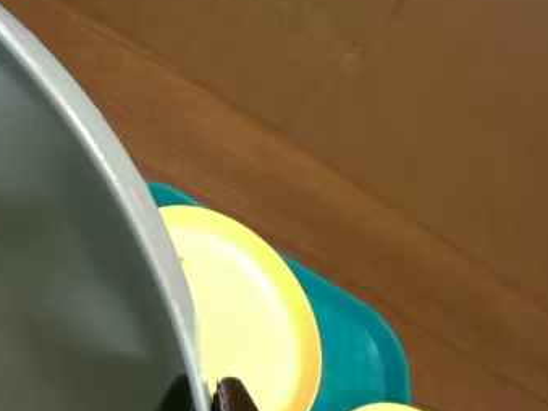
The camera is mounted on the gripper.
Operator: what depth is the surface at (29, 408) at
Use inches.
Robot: Roughly 4.8 in
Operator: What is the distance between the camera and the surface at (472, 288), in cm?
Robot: Roughly 67.6 cm
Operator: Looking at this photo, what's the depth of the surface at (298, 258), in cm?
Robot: Roughly 50.6 cm
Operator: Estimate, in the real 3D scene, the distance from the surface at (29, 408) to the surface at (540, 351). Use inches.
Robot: Roughly 27.4 in
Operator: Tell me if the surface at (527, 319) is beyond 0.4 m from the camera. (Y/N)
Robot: Y
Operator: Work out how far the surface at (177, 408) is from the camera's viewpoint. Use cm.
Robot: Roughly 7.6 cm
